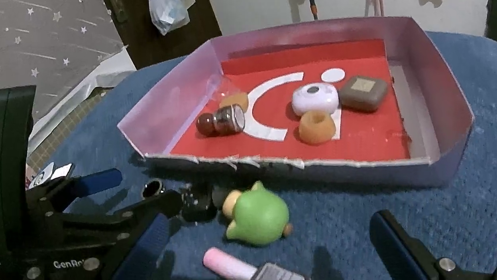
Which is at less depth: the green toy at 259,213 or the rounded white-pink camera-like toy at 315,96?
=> green toy
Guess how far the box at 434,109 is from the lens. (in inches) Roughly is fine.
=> 8
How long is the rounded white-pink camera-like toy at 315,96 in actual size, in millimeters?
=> 49
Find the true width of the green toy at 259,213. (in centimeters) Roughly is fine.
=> 4
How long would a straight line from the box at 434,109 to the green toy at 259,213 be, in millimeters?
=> 188
